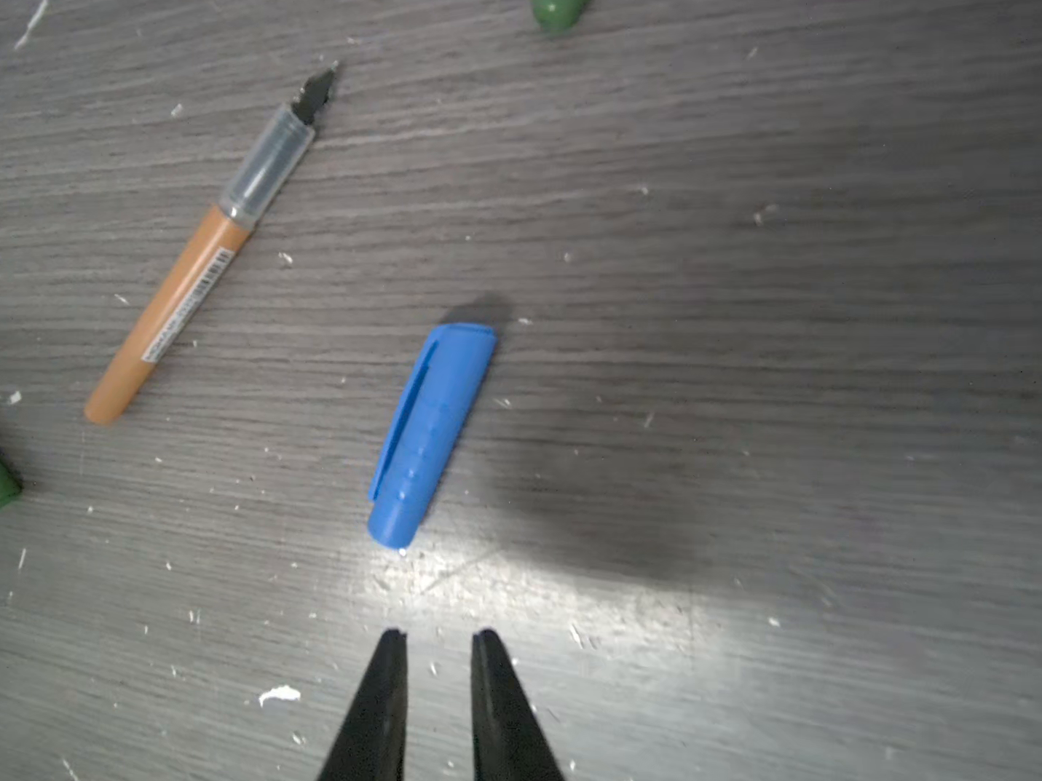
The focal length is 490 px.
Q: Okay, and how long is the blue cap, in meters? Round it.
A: 0.06
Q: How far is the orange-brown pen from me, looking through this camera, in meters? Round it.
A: 0.13
